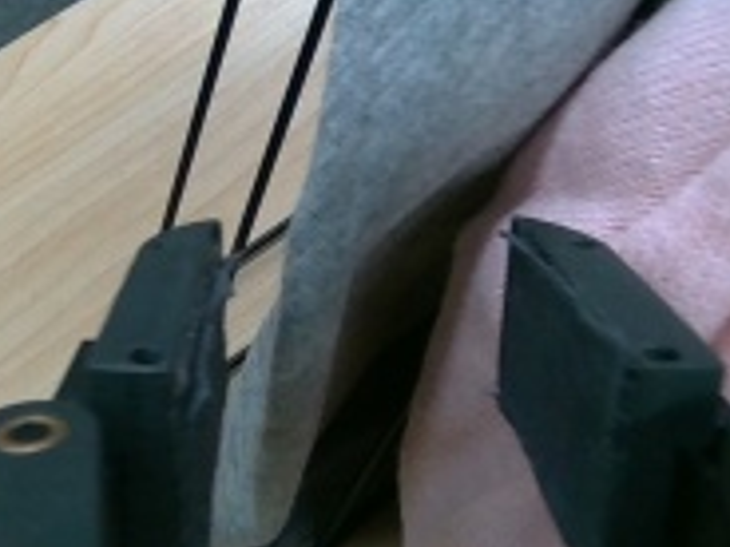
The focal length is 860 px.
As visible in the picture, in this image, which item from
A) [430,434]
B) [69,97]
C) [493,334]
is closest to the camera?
[493,334]

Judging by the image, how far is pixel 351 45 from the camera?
0.096 m

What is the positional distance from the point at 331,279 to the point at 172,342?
0.033 meters

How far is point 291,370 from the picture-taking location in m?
0.102

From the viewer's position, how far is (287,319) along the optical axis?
0.303ft

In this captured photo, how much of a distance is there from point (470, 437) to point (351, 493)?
9.8 cm

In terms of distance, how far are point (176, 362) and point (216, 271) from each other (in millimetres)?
23

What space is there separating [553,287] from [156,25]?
307 mm

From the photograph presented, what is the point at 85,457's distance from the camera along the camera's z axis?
0.215ft

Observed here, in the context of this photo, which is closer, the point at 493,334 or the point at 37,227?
the point at 493,334

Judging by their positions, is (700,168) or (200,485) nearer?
(200,485)

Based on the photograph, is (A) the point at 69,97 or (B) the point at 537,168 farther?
(A) the point at 69,97

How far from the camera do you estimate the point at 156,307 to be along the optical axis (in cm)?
8.4

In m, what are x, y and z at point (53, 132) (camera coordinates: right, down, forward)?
(-0.123, -0.055, 0.327)

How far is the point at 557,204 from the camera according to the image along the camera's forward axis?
124mm

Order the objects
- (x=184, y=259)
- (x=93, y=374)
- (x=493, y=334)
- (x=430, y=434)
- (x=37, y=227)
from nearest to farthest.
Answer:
1. (x=93, y=374)
2. (x=184, y=259)
3. (x=493, y=334)
4. (x=430, y=434)
5. (x=37, y=227)

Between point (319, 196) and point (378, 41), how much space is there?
0.74 inches

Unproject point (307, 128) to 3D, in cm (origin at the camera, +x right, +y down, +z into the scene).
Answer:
(-2.3, -5.5, 32.4)

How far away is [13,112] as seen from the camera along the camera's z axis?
332 mm

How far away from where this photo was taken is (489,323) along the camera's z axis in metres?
0.116

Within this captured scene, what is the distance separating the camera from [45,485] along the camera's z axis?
6.2cm

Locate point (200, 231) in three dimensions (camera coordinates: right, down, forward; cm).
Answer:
(-2.1, -0.5, 10.6)
